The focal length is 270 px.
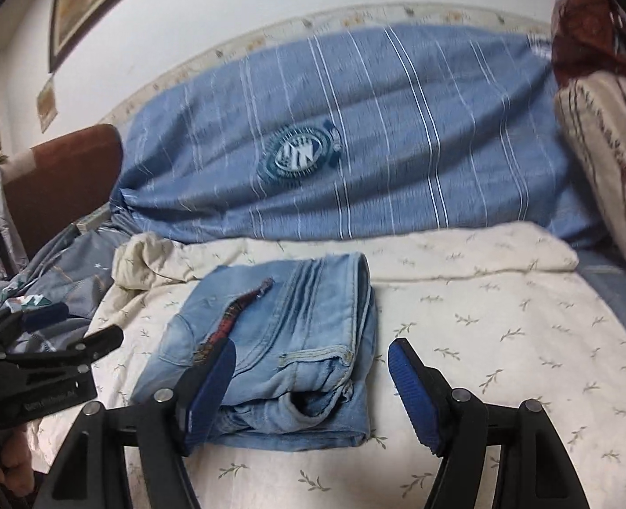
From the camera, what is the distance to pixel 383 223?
0.415 m

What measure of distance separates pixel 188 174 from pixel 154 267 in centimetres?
22.6

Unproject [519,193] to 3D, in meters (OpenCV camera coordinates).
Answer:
(0.336, -0.105, 0.337)

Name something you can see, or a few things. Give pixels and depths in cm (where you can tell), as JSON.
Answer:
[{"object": "bed", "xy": [502, 309], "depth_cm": 22.4}, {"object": "white wall", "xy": [260, 2]}]

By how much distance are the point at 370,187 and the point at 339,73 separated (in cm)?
23.3

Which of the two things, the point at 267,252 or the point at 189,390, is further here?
the point at 267,252

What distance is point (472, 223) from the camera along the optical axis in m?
0.364

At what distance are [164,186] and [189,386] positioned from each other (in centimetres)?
60.3

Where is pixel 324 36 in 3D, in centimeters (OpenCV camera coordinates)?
(2.6, -46.5, 43.5)

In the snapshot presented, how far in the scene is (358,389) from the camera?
171mm

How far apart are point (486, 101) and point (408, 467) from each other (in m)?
0.511

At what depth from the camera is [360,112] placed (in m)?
0.429

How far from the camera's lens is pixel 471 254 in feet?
1.018

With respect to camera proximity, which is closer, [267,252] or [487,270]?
[487,270]

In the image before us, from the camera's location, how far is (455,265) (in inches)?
12.23

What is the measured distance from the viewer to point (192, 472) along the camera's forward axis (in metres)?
0.153

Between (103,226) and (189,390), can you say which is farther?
(103,226)

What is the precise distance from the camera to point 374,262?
14.57 inches
